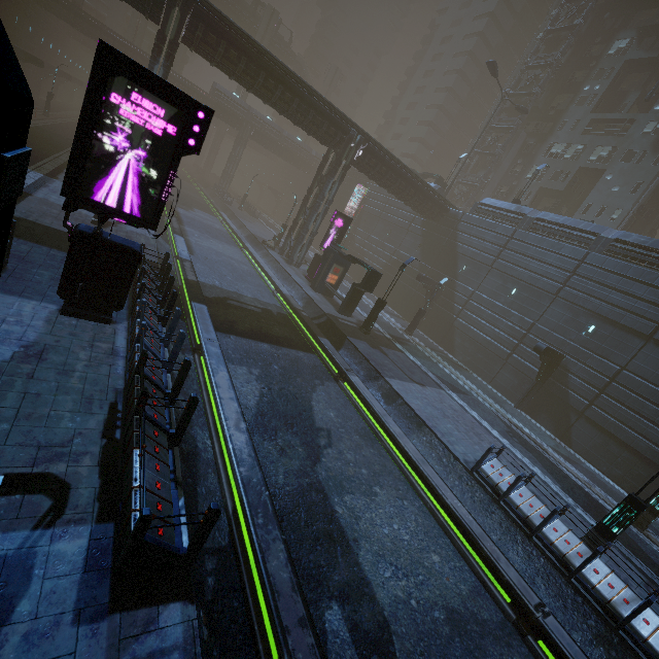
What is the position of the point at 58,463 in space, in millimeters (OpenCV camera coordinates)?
(-4278, 2119, 5195)

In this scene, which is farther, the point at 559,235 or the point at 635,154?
the point at 635,154

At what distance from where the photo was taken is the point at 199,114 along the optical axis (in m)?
7.61

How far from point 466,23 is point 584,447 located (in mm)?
73082

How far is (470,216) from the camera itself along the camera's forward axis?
3173 centimetres

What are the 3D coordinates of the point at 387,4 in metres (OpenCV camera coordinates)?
(13.14, -73.39, 74.44)

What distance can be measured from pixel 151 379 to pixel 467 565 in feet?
31.9

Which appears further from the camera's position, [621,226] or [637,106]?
[637,106]

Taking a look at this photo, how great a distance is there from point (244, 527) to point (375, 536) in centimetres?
367

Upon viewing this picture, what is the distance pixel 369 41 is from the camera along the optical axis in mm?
76500

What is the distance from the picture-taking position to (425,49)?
65.9 metres

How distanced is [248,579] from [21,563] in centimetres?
343

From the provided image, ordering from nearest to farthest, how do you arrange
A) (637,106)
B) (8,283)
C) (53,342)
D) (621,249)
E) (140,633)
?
(140,633) < (53,342) < (8,283) < (621,249) < (637,106)

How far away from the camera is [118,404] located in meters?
6.80

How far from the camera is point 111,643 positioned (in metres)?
3.78

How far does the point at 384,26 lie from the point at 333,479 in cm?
10069

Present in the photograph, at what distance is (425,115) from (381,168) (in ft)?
144

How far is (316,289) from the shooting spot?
25141 millimetres

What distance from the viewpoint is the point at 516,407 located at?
24016mm

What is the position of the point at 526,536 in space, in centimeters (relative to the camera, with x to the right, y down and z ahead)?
(605, 636, 1010)

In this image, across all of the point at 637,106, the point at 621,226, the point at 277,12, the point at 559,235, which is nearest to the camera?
the point at 559,235

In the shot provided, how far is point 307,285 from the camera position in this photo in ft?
84.6
